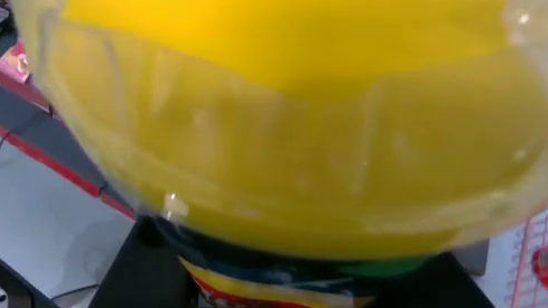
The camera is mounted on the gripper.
### how far away is pixel <10, 217> from the camera in this shot
(a) 113.6 cm (b) 57.6 cm (c) 29.2 cm
a

### Need depth of pixel <58, 262> from the camera.
(a) 108.1 cm (b) 62.7 cm (c) 36.3 cm (d) 186.4 cm
a

### Tell me how far into the scene pixel <71, 176> sits, measured from the camera.
(a) 114.1 cm (b) 34.5 cm (c) 62.7 cm (d) 207.6 cm
a

### From the camera, how far is pixel <72, 178>?
(a) 52.2 cm (b) 114.6 cm
b

